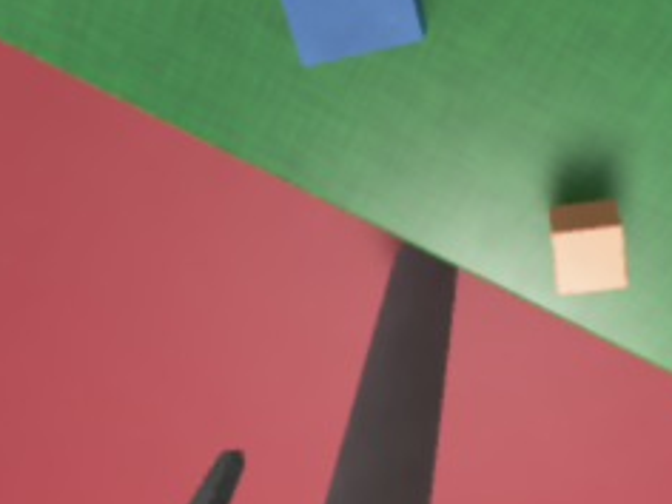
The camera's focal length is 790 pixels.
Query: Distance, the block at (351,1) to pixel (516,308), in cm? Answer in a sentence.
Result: Going straight from the block at (351,1) to pixel (516,308) covers 88.4 cm.
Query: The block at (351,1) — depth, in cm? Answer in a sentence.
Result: Seen from the camera, the block at (351,1) lies at a depth of 23.8 cm.
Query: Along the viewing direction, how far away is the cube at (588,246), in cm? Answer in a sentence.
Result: In this image, the depth of the cube at (588,246) is roughly 25.0 cm.
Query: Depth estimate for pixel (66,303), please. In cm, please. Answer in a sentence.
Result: In camera coordinates, pixel (66,303) has a depth of 120.5 cm.
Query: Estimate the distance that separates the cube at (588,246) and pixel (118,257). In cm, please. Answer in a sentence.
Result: The estimated distance from pixel (118,257) to the cube at (588,246) is 97.8 cm.
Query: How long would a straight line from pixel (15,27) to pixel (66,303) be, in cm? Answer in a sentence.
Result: The vector from pixel (15,27) to pixel (66,303) has a length of 97.3 cm.
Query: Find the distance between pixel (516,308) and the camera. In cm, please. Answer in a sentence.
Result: From the look of it, pixel (516,308) is 107.4 cm from the camera.
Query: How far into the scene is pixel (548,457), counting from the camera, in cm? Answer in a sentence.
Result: Relative to the camera, pixel (548,457) sits at a depth of 117.4 cm.
